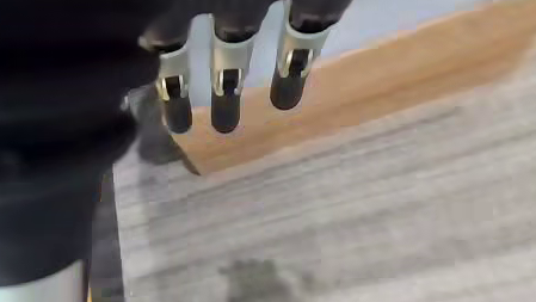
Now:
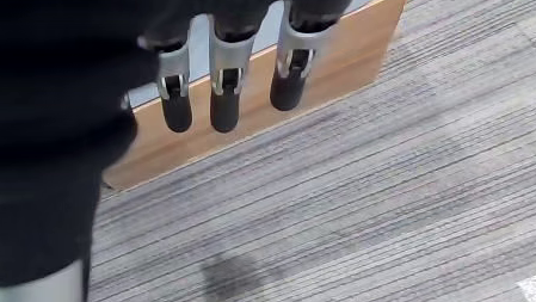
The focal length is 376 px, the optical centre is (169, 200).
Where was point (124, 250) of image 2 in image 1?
[205, 237]
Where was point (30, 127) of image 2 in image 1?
on the gripper
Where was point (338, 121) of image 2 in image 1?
[462, 117]
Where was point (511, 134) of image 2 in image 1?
out of view
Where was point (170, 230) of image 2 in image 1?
[257, 221]
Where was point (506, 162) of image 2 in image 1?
out of view
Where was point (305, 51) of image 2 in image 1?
on the gripper
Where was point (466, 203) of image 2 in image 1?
out of view
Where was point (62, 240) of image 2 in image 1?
on the gripper
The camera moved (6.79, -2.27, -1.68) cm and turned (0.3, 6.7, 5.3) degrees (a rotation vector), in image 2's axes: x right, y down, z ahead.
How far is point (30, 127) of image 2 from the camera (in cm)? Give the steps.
Match in image 1: it moves with the camera, so can't triangulate
Depth by eye ≈ 5.2 cm
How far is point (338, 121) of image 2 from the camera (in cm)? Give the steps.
Match in image 1: (462, 117)
Lens distortion: small
With the camera's turn undone = (462, 117) rotated by (-0.3, -6.7, -5.3) degrees = (389, 103)
Shift in x = 389 - 338 = 51 px
Pixels from centre = 389 - 169 = 220 px
Depth = (focal length · move right - pixels from centre · move ahead) / shift = (376 · 6.79 - 220 · (-1.68)) / 51 = (2553.04 - (-369.6)) / 51 = 2922.64 / 51 = 57.3 cm
